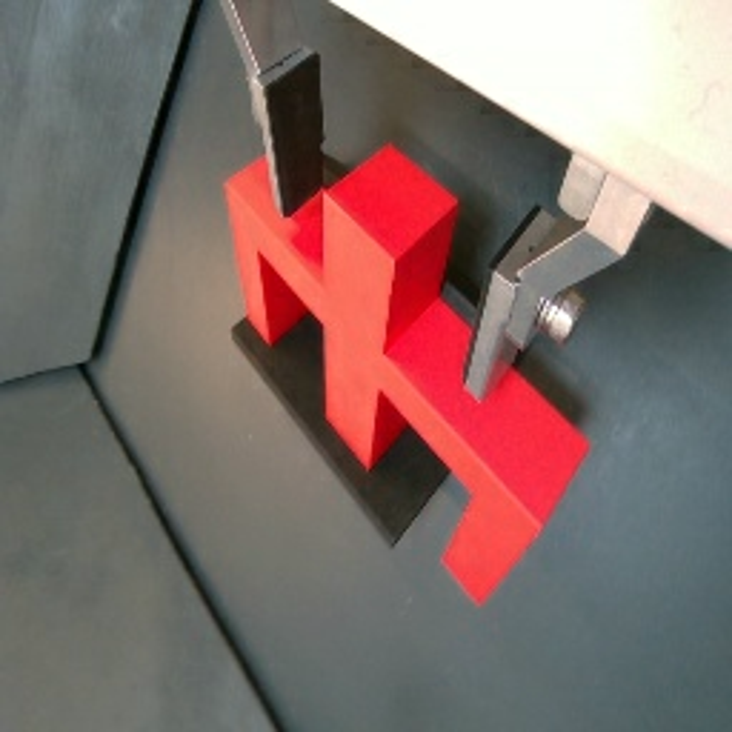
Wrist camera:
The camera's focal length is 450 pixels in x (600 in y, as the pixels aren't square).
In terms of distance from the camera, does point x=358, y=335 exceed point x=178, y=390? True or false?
false
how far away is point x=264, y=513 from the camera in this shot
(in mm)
282 mm
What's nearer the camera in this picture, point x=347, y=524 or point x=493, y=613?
point x=493, y=613
